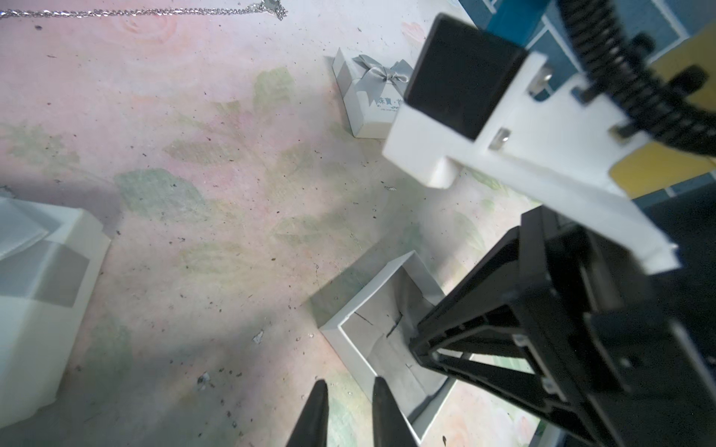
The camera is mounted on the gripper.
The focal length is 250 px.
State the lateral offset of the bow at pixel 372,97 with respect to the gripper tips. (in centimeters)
2 to the right
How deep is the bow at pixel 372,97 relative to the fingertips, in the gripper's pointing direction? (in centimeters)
17
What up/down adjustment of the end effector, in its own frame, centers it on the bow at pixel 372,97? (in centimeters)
9 up
